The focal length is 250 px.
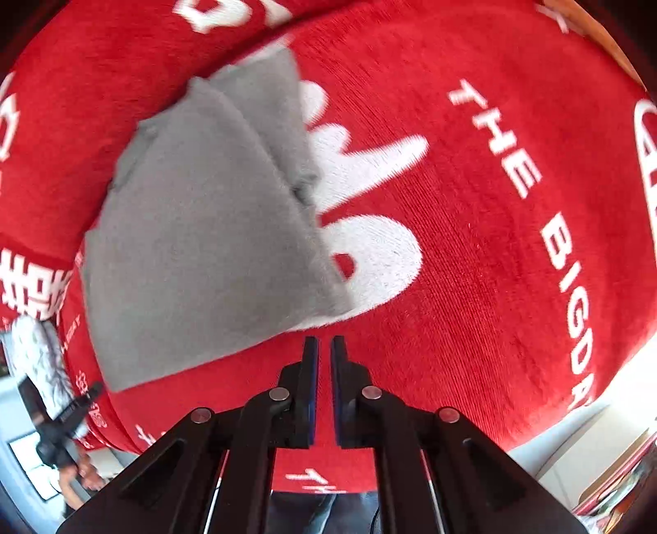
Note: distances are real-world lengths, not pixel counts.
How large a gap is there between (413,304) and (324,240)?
74 mm

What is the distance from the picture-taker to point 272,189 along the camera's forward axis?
0.544 feet

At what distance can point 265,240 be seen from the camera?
6.66 inches

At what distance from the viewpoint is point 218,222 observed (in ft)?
0.585

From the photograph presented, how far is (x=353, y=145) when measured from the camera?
0.527ft

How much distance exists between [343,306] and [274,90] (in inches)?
7.10

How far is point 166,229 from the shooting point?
197 millimetres

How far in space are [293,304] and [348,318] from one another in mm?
38

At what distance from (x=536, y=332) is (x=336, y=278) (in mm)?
165

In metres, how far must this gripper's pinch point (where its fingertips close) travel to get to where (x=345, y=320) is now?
0.045

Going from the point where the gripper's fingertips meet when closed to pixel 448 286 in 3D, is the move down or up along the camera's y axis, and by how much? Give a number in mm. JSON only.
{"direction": "up", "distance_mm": 31}

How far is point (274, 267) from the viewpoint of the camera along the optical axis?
0.169 m

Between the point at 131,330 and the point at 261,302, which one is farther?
the point at 131,330

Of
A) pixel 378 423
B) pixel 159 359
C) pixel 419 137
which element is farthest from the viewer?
pixel 159 359

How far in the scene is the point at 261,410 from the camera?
68 millimetres

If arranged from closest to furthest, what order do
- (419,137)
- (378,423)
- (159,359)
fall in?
1. (378,423)
2. (419,137)
3. (159,359)

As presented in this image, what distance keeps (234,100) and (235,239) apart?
13.0cm

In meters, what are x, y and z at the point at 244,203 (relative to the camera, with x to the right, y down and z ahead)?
(-0.057, -0.055, 0.172)

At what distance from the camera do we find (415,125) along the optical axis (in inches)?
5.83

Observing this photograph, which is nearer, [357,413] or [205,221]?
[357,413]

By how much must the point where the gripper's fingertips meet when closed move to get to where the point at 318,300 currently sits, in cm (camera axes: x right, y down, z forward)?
(-0.4, -2.3, 3.6)

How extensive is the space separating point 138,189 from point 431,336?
31.4 cm

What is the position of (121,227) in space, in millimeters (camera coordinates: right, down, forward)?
(-236, -61, 222)

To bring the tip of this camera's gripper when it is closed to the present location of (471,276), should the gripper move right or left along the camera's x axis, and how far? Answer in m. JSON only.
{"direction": "right", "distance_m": 0.100}

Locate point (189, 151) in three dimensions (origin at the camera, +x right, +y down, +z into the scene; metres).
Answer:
(-0.123, -0.118, 0.188)

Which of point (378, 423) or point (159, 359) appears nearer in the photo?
point (378, 423)

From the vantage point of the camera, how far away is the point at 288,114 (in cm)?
16.2
